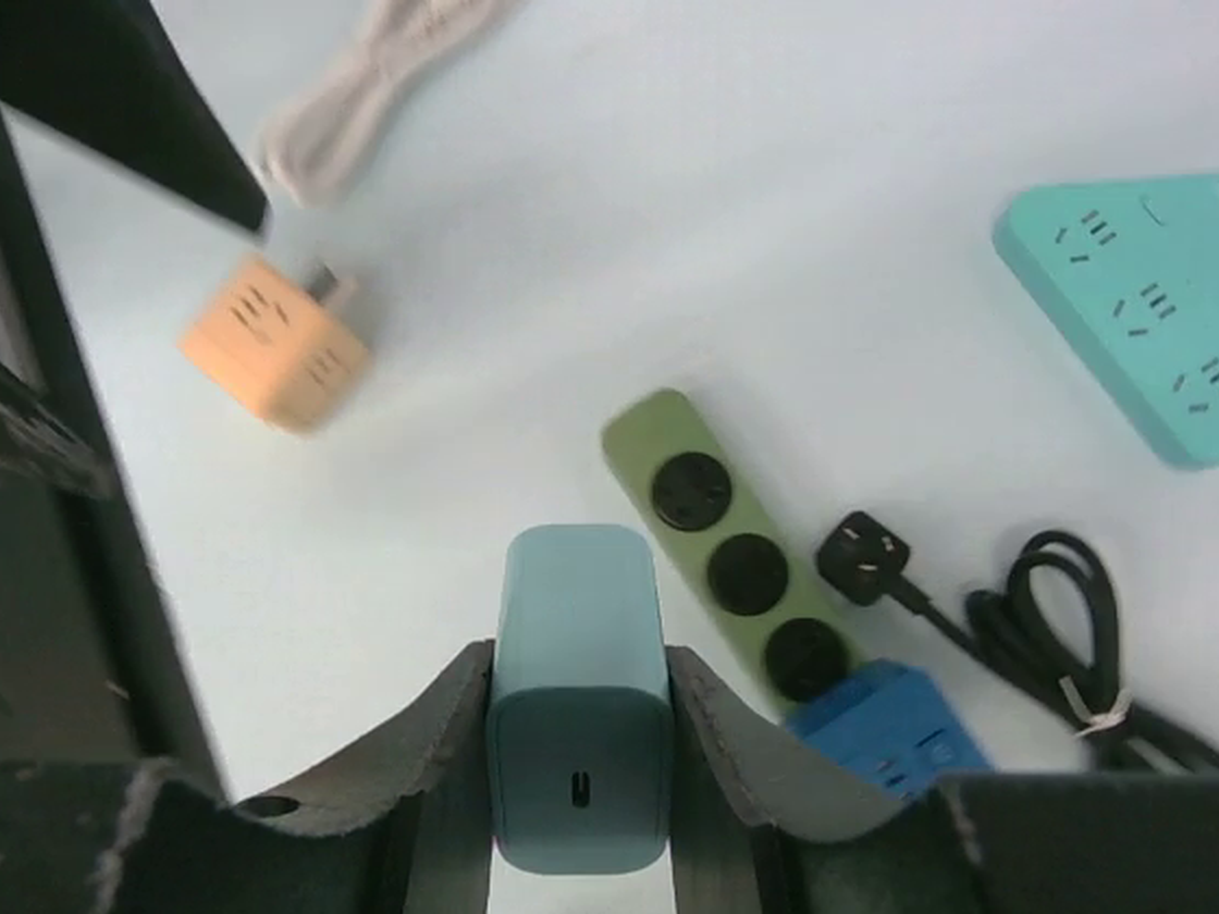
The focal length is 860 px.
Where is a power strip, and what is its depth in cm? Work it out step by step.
Position in the image: (1150, 273)
Edge pixels: (1134, 181), (1134, 425)
Span in pixels = 425 - 181 = 244 px
Real span: about 10.7 cm
Distance from the camera = focal length * real span / span in pixels = 860 * 10.7 / 244 = 37.7 cm
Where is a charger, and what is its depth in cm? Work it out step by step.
Position in the image: (1004, 632)
Edge pixels: (1010, 682), (1096, 553)
Span in pixels = sqrt((1096 - 1010)^2 + (682 - 553)^2) = 155 px
Real span: about 6.8 cm
Distance from the camera = focal length * real span / span in pixels = 860 * 6.8 / 155 = 37.7 cm
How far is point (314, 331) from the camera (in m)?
0.390
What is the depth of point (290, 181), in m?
0.443
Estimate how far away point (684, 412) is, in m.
0.395
